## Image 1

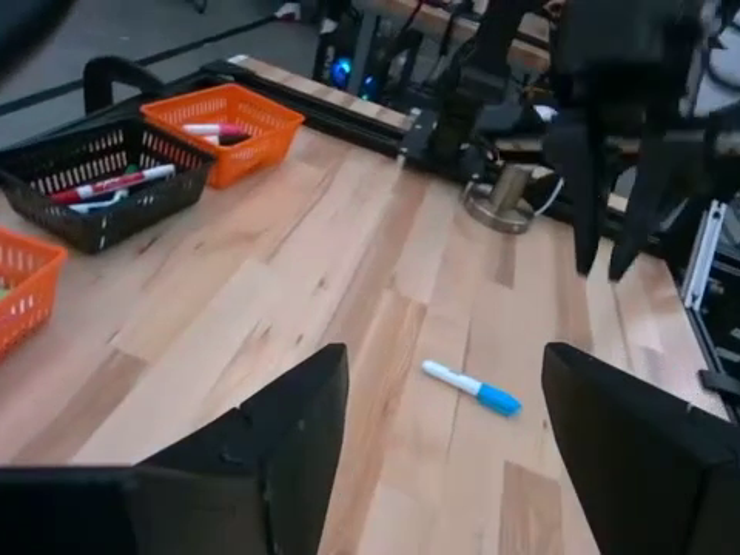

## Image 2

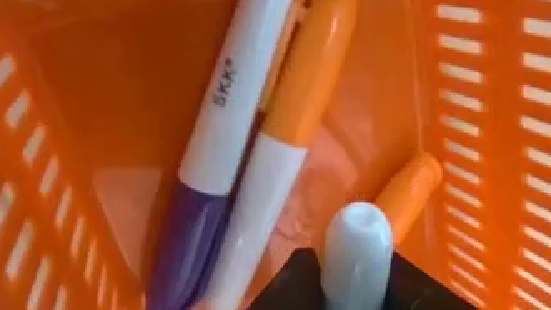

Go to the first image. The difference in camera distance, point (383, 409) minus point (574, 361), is 0.290 m.
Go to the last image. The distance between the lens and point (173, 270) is 0.121 m.
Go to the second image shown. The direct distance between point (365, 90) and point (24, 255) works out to 0.086 m.
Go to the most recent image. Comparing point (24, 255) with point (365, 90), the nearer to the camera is point (24, 255).
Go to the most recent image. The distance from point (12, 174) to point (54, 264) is 0.018 m.
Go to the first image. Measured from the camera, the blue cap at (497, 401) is 0.402 m away.
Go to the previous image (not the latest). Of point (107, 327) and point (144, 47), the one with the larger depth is point (144, 47).
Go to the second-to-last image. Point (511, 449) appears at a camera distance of 0.379 m.
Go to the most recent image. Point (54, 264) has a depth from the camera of 0.096 m.
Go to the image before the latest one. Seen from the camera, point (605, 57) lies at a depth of 0.225 m.
